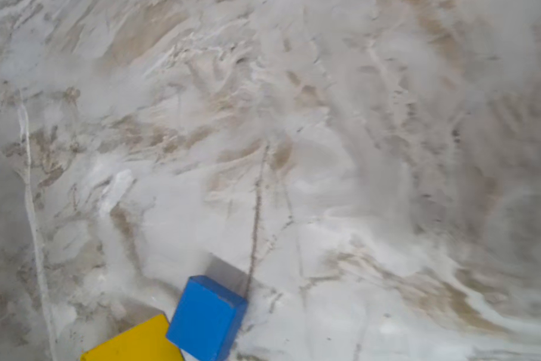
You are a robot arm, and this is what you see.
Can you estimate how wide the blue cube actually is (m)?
0.032 metres
